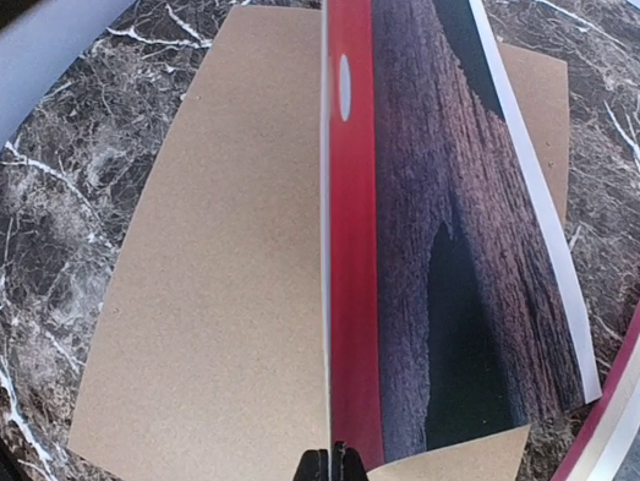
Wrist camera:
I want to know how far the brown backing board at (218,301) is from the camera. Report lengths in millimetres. It's roughly 270 millimetres from the lens.
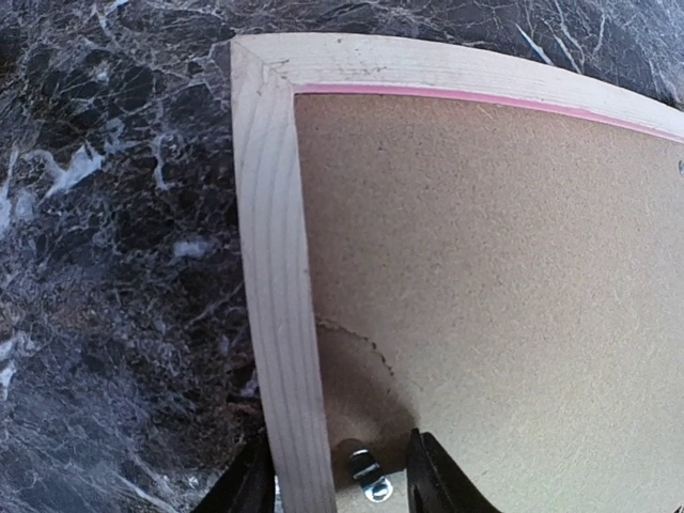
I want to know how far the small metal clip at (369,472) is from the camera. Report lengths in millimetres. It's roughly 92 millimetres from the lens.
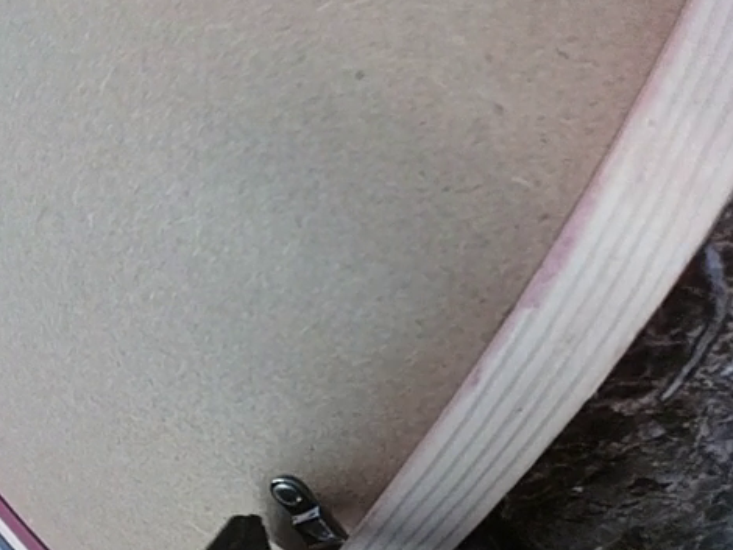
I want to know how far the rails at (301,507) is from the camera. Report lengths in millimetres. It's roughly 102 millimetres from the lens.
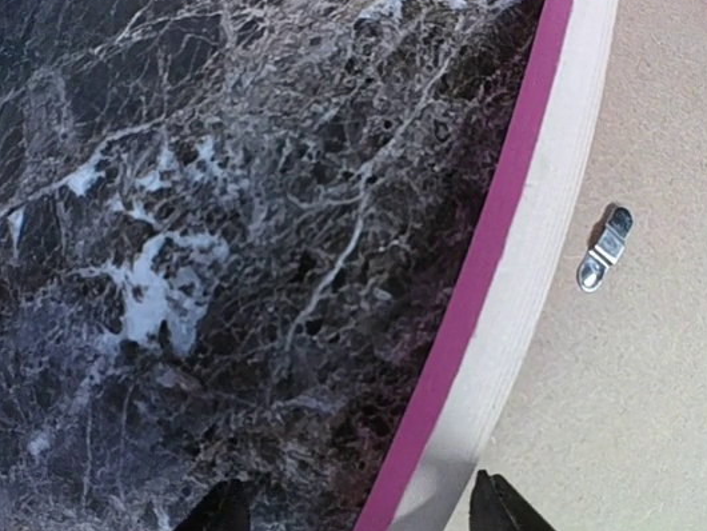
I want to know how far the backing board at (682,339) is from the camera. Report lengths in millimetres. It's roughly 109 millimetres from the lens.
